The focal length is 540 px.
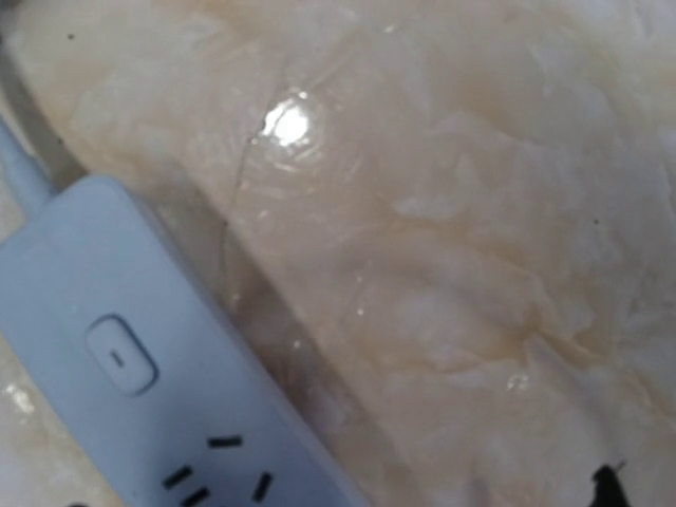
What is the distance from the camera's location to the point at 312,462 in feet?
0.38

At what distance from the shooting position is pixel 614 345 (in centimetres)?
15.5

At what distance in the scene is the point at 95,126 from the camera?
14.0cm

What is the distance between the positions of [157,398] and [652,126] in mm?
167

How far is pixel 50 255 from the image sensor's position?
0.11m

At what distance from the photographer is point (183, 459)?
0.11 meters

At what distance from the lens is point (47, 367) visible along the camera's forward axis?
0.362 feet

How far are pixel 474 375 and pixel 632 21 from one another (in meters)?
0.13

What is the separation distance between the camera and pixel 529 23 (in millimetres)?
155

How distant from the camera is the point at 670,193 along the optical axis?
0.520 ft

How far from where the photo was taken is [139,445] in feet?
0.37

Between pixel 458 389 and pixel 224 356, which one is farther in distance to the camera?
pixel 458 389

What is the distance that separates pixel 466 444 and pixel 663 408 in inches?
2.77

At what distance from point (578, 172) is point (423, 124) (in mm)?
51

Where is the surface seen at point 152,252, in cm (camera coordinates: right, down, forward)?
(-4.0, 0.0, 11.5)

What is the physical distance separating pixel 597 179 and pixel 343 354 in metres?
0.09

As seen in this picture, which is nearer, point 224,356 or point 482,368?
point 224,356

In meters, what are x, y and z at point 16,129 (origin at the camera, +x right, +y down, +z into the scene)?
(-0.090, -0.035, 0.138)

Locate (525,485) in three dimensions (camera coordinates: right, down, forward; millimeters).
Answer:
(58, 70, 151)

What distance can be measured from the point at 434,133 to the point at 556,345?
2.85 inches

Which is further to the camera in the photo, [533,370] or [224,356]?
[533,370]
